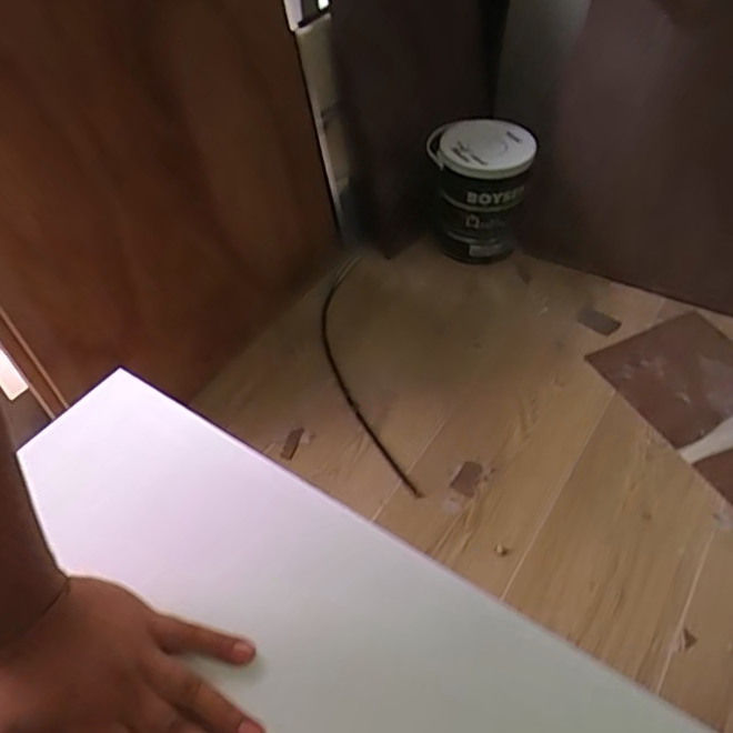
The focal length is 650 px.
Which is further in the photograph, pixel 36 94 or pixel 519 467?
pixel 519 467

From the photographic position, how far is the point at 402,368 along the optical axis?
1162 millimetres

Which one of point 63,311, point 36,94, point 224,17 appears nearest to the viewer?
point 36,94

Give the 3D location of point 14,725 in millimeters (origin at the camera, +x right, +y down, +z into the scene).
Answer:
(-187, 191, 343)

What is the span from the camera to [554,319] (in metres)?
1.157

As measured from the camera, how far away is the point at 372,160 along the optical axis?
128.1 cm

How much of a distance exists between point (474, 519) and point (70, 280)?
0.629 meters

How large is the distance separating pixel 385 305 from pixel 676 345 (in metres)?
0.522

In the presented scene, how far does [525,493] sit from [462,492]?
89 millimetres

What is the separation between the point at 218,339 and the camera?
106.3 centimetres

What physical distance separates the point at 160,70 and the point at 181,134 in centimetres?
8.1

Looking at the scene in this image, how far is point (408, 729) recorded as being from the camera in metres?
0.385

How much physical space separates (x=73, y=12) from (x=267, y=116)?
43.7cm

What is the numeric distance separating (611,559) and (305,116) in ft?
2.934

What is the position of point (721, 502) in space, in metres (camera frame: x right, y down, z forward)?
(0.494, 0.189, 0.899)

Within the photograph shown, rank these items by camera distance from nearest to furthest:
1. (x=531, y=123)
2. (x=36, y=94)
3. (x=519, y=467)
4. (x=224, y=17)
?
(x=36, y=94), (x=519, y=467), (x=224, y=17), (x=531, y=123)

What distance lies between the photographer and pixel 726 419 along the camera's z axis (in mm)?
1001

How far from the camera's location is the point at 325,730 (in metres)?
0.388

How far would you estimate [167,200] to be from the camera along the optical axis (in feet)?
2.919

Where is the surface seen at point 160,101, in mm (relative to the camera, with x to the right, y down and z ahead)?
(-260, -335, 817)

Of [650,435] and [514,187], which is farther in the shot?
[514,187]

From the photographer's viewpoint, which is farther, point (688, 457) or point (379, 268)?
point (379, 268)

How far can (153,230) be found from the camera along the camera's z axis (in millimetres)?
895
